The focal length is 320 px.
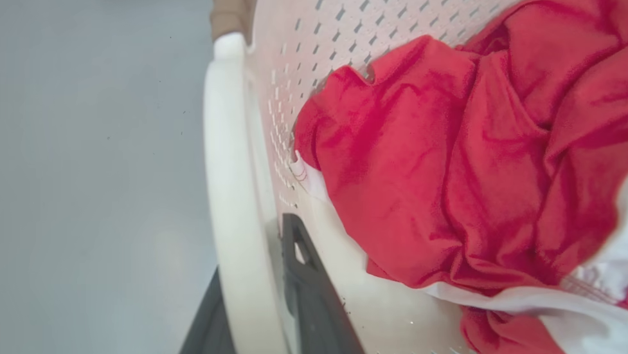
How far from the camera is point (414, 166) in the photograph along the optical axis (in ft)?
0.666

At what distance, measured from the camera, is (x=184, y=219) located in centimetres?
21.5

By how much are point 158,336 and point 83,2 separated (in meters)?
0.257

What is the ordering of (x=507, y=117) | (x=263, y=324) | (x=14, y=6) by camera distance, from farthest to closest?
(x=14, y=6) > (x=507, y=117) > (x=263, y=324)

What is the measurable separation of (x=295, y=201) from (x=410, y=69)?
0.356 feet

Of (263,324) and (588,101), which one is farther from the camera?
(588,101)

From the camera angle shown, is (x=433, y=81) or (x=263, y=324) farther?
(x=433, y=81)

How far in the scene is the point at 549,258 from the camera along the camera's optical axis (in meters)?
0.168

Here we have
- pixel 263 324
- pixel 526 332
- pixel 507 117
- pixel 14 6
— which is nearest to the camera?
pixel 263 324

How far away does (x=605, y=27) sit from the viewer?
172mm

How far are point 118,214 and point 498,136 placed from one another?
24.7 centimetres

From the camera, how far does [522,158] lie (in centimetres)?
17.9

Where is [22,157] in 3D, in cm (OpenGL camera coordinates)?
(-21.8, 1.5, -20.7)

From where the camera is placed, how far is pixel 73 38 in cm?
21.5

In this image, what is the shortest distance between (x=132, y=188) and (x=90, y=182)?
3.2 centimetres

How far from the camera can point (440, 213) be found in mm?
200

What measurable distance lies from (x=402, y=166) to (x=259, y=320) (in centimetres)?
16.0

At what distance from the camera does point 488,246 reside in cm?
18.7

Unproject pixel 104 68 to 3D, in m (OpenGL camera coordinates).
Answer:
(-0.157, 0.082, -0.216)

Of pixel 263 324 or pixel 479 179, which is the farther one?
pixel 479 179

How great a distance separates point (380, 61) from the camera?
0.653ft

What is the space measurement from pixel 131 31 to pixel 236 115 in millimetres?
218

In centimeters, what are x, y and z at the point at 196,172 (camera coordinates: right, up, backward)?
(-8.5, 0.3, -21.8)
